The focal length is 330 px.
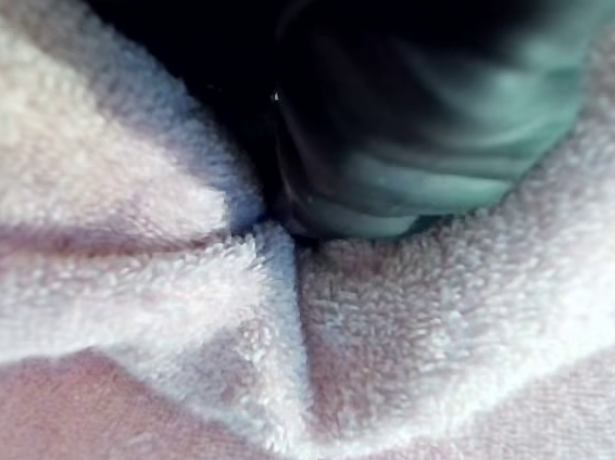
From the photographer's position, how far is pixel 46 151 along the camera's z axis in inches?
3.05

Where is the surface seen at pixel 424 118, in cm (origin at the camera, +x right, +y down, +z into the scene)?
(1.9, -1.8, 5.5)

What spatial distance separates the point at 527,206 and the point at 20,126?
0.121 m

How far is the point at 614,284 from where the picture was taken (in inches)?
3.46

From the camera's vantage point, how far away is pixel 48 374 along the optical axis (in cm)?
11.0

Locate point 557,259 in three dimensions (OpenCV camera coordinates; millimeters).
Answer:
(62, 7, 83)

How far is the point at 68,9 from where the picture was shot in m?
0.071

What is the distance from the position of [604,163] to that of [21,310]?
0.145 metres

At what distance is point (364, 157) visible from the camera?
6.3 cm

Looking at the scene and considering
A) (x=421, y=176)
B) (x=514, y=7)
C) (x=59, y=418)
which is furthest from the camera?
(x=59, y=418)

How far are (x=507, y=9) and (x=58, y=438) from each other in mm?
157

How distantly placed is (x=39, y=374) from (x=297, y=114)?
0.122 m

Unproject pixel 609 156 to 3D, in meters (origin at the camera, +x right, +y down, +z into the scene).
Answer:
(0.066, -0.016, 0.073)

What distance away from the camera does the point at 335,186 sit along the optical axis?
0.242ft

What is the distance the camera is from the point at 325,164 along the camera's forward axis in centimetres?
7.0

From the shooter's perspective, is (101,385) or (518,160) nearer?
(518,160)

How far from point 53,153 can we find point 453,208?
0.319 feet

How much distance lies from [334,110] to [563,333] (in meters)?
0.084

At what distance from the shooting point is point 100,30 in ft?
0.246

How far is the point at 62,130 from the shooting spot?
0.250 ft

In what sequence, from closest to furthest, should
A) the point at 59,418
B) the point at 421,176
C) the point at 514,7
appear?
the point at 514,7 < the point at 421,176 < the point at 59,418

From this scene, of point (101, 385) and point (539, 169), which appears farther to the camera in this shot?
point (101, 385)
